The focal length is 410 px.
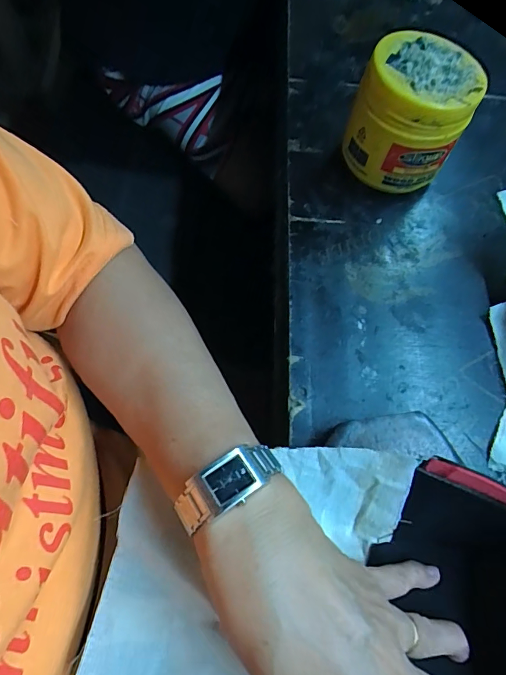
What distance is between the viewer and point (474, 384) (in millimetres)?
324

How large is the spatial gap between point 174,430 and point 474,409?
0.236m

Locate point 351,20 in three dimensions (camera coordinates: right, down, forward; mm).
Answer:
(105, -338, 442)

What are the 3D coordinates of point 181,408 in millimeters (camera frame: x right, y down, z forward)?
(-37, 37, 215)

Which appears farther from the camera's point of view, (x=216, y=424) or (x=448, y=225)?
(x=448, y=225)

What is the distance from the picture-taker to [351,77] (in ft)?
1.372

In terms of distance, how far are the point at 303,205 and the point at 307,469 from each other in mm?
233

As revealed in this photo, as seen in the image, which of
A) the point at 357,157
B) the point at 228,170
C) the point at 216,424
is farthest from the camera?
the point at 228,170

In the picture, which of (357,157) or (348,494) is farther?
(357,157)

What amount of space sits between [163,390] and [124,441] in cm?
11.5

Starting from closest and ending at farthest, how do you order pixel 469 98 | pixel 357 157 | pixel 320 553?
pixel 320 553 → pixel 469 98 → pixel 357 157

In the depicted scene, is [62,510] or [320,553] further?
[62,510]

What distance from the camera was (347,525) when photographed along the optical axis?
254 mm

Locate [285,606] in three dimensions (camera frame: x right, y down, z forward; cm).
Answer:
(1.3, 11.2, 17.2)

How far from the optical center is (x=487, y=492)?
216 mm

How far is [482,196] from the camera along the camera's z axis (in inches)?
15.11

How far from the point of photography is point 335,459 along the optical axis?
247 mm

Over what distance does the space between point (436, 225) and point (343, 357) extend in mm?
158

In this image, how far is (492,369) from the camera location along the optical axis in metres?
0.330

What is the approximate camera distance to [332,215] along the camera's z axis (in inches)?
14.66

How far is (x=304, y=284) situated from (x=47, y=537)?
0.815ft

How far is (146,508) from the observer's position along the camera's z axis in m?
0.247

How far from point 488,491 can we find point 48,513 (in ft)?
0.757
